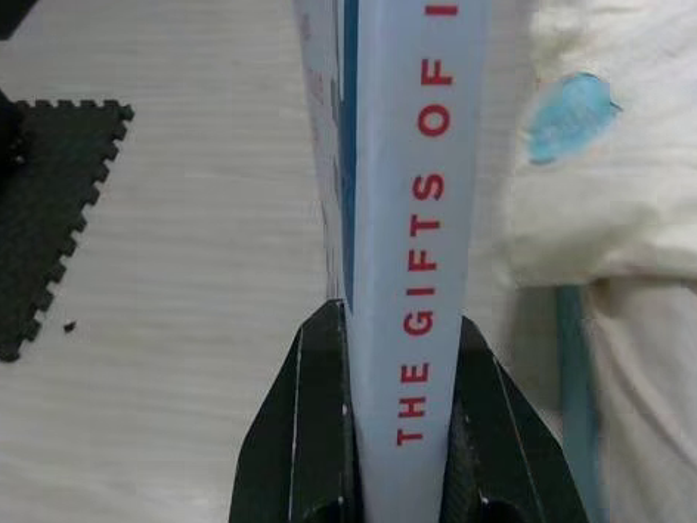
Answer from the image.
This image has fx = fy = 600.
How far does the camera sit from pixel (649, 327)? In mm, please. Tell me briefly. Pixel (649, 327) is at a depth of 429 millimetres.
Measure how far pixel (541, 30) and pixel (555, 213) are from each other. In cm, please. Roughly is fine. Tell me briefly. distance from pixel (541, 30) to pixel (555, 213) is roughly 19 centimetres
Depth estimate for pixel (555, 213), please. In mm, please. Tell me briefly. The z-distance from the camera to pixel (555, 213) is 492 millimetres.
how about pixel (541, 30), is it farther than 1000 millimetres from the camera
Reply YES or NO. NO
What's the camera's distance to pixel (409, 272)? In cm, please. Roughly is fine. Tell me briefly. The camera is separated from pixel (409, 272) by 6 centimetres.
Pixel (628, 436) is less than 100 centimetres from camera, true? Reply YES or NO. YES
